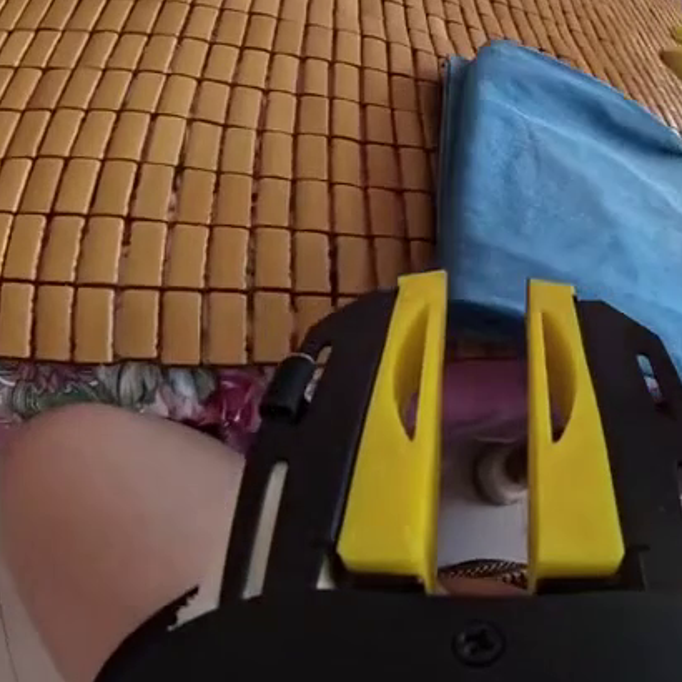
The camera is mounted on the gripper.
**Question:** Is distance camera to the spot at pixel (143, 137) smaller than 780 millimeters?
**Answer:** yep

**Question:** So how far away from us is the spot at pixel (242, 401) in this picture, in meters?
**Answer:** Maybe 0.324 meters.

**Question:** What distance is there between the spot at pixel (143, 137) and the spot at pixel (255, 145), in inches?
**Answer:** Around 3.5 inches.

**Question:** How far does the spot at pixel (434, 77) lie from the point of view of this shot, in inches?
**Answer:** Roughly 16.7 inches.

